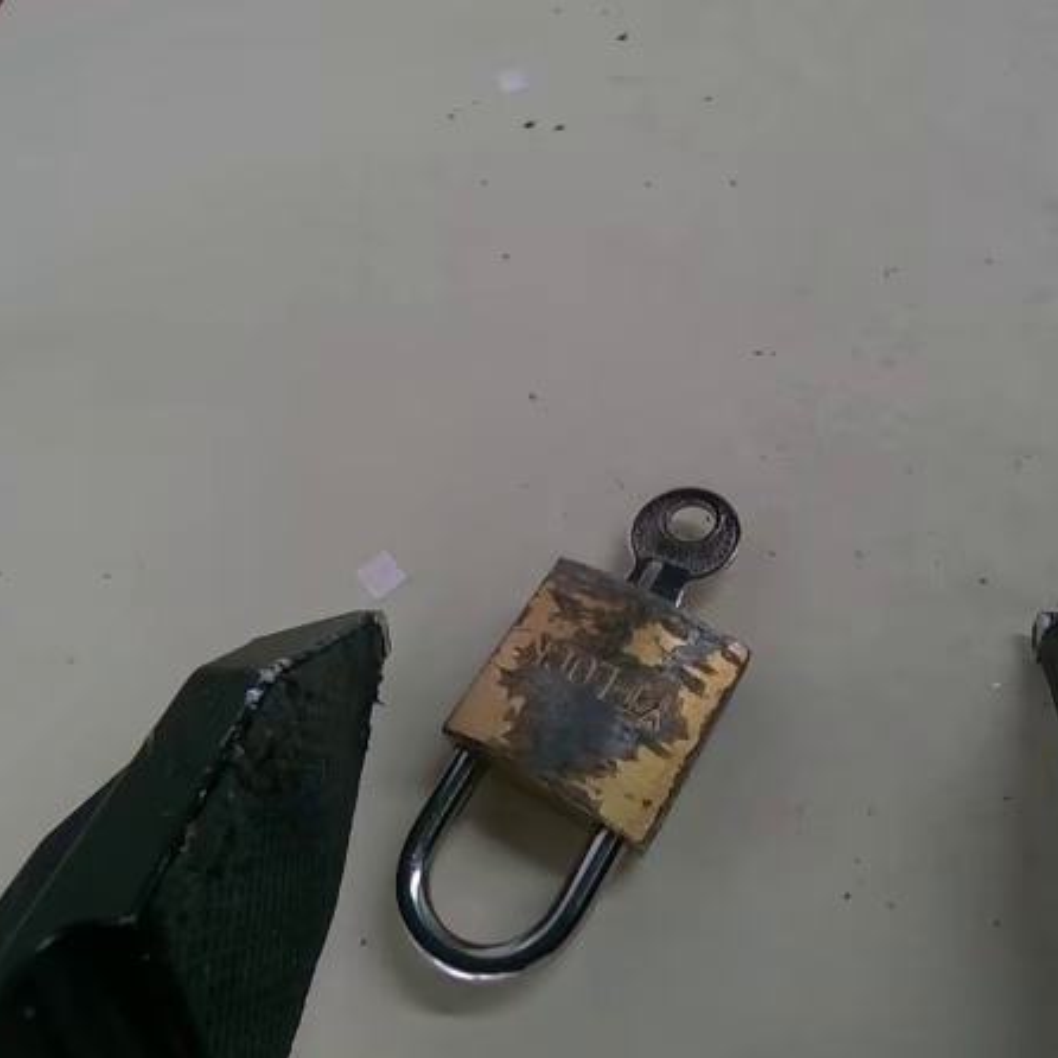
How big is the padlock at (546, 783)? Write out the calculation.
Actual size ~ 5.9 cm
Edge pixels: (430, 959), (730, 509)
Size in the image = sqrt((730 - 430)**2 + (959 - 509)**2) = 541 px
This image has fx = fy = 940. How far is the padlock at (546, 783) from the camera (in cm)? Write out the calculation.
Depth = focal length * actual size / size in the image = 940 * 5.9 / 541 = 10.3 cm
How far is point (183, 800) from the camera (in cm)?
6.3
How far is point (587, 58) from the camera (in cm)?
15.6
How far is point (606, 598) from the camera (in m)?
0.101
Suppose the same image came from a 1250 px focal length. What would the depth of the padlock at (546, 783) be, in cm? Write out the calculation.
Depth = focal length * actual size / size in the image = 1250 * 5.9 / 541 = 13.6 cm
